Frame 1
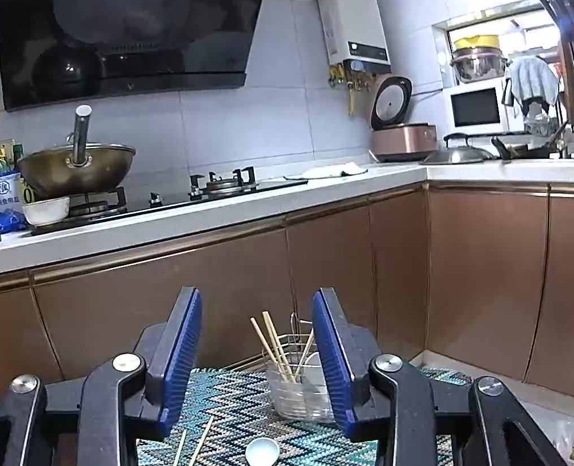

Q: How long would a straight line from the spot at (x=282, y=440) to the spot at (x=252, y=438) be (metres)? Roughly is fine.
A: 0.05 m
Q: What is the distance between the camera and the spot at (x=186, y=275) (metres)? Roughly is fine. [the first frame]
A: 0.69 m
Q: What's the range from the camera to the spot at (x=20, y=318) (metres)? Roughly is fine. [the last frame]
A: 0.50 m
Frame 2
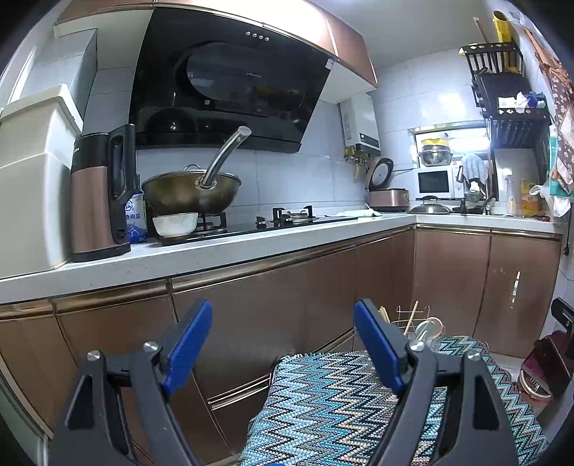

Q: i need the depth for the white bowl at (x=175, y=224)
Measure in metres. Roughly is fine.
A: 0.44 m
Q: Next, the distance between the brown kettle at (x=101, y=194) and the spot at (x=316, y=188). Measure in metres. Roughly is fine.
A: 1.21 m
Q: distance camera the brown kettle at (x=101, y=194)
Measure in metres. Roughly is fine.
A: 0.31 m
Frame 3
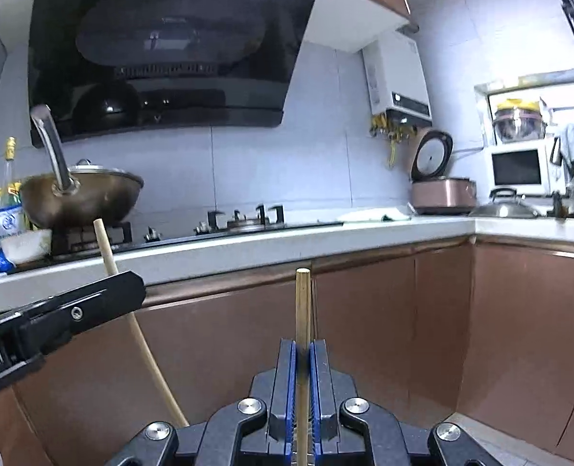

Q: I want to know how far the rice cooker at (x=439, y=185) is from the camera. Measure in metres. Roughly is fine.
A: 1.18 m
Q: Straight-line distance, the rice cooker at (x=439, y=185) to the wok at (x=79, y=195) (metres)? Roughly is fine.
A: 1.29 m
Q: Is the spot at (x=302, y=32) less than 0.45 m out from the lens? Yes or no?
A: No
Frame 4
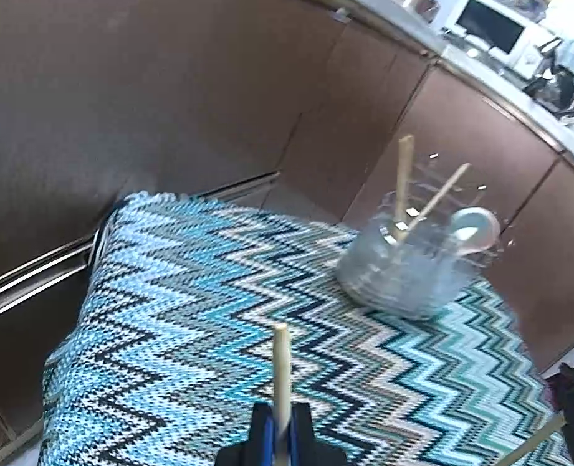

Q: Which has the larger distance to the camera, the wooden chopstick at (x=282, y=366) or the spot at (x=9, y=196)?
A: The spot at (x=9, y=196)
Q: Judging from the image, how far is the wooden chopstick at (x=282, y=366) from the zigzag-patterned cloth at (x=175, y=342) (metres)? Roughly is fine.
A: 0.21 m
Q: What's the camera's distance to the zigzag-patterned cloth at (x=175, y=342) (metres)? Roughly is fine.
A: 0.29 m
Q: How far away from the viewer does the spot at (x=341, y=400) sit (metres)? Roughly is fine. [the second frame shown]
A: 0.37 m
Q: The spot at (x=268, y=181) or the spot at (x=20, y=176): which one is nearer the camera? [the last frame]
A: The spot at (x=20, y=176)
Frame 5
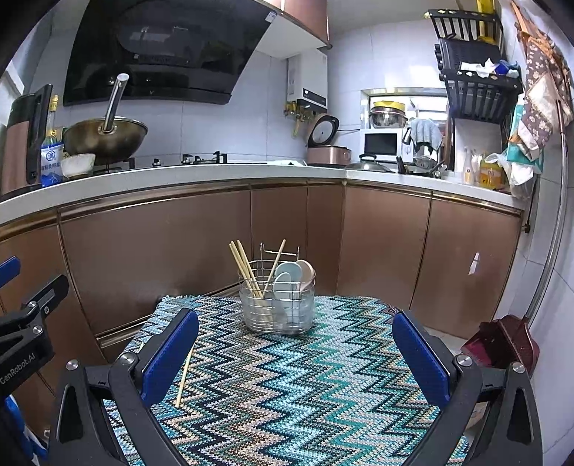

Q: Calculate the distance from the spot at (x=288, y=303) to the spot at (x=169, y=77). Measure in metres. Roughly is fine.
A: 1.06 m
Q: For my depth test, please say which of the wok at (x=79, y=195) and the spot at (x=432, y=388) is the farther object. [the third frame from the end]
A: The spot at (x=432, y=388)
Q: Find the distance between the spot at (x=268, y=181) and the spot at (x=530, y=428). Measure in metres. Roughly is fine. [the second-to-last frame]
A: 0.58 m
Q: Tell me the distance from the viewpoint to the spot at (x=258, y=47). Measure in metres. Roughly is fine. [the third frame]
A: 0.81 m
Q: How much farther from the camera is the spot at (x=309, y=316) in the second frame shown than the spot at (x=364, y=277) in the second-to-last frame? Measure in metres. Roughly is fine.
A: 0.20 m
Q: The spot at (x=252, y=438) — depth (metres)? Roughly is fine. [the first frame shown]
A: 0.49 m
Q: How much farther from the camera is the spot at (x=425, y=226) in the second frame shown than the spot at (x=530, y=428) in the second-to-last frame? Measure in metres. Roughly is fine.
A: 0.64 m
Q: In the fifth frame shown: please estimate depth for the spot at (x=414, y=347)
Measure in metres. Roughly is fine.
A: 0.08 m
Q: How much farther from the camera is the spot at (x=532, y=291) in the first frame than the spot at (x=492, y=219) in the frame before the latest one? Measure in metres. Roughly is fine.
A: 0.49 m
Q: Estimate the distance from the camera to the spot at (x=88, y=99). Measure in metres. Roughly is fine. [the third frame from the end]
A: 0.69 m
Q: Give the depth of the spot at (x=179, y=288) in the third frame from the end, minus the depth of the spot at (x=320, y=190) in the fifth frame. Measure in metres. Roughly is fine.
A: -0.58 m
